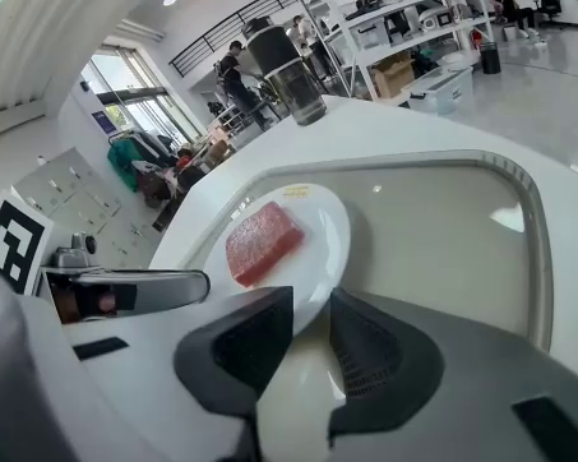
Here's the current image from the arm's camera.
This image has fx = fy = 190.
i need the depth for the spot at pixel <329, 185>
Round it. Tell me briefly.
Roughly 0.2m from the viewpoint.

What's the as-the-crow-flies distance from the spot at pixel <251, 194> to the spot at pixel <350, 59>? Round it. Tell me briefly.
I'd say 2.0m.

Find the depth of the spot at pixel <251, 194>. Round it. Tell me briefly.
About 0.3m from the camera.

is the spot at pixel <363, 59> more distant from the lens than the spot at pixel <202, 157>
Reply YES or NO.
NO

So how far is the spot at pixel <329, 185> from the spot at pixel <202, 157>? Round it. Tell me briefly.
3.1m

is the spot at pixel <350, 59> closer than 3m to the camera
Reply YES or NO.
YES

